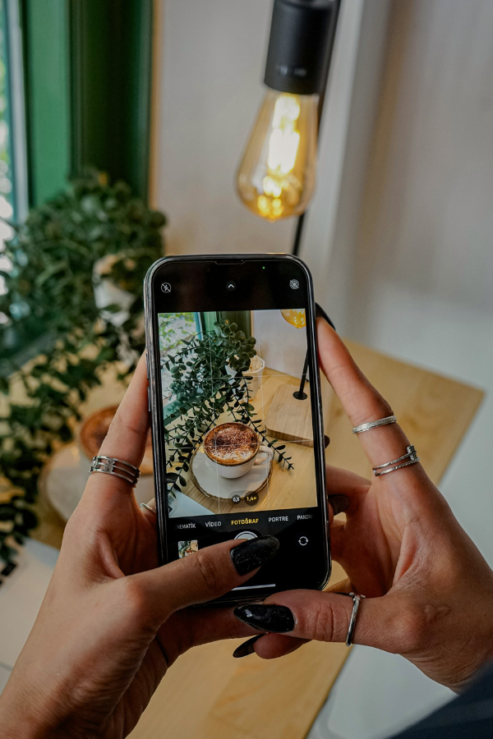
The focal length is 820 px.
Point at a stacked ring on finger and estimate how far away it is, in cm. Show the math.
Position in the image: (116, 468)
Edges: (92, 461), (140, 475)
Apparent span = √((140 - 92)² + (475 - 461)²) = 50 px
True span ≈ 2.1 cm
Distance from the camera = focal length × true span / apparent span = 820 × 2.1 / 50 = 34.4 cm
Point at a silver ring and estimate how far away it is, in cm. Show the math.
Position in the image: (353, 617)
Edges: (347, 645), (357, 595)
Apparent span = √((357 - 347)² + (645 - 595)²) = 51 px
True span ≈ 2.0 cm
Distance from the camera = focal length × true span / apparent span = 820 × 2.0 / 51 = 32.2 cm
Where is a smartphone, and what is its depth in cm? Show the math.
Position in the image: (238, 414)
Edges: (216, 256), (263, 596)
Apparent span = √((263 - 216)² + (596 - 256)²) = 343 px
True span ≈ 14.3 cm
Distance from the camera = focal length × true span / apparent span = 820 × 14.3 / 343 = 34.2 cm
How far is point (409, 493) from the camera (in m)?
0.35
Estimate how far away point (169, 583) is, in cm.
29.9
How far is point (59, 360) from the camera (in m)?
0.51
